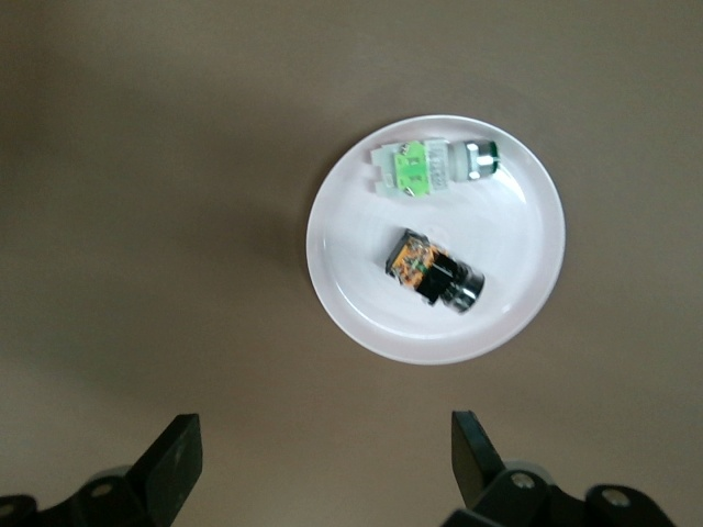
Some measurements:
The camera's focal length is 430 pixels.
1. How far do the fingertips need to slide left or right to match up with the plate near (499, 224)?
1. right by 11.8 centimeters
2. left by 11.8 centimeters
1. right by 11.8 centimeters
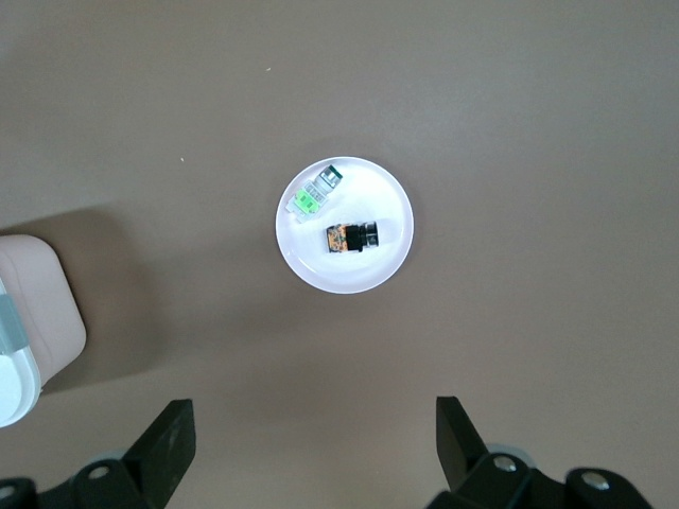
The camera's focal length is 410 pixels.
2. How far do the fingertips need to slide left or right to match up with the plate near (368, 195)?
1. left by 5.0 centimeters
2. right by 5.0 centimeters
2. right by 5.0 centimeters
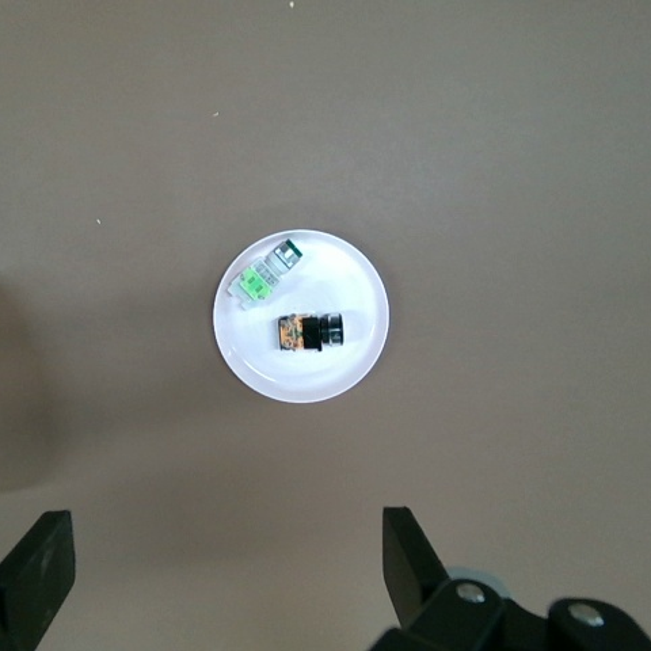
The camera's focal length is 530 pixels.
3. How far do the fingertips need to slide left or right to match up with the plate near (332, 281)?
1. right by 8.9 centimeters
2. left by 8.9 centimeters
1. right by 8.9 centimeters
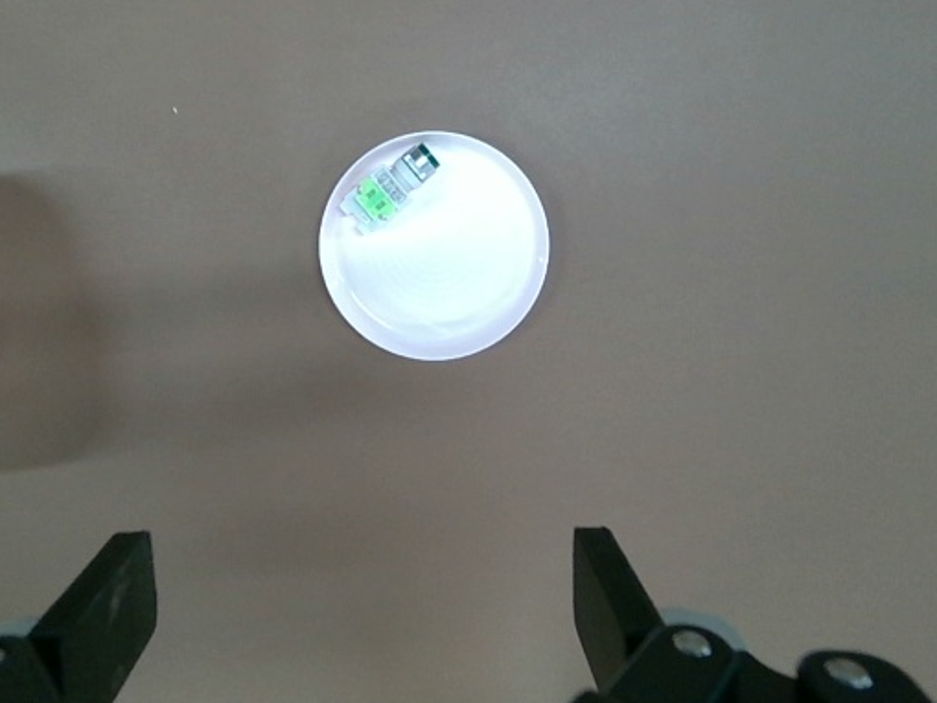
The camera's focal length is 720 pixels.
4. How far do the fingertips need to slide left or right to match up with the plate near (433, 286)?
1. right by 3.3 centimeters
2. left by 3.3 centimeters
1. right by 3.3 centimeters
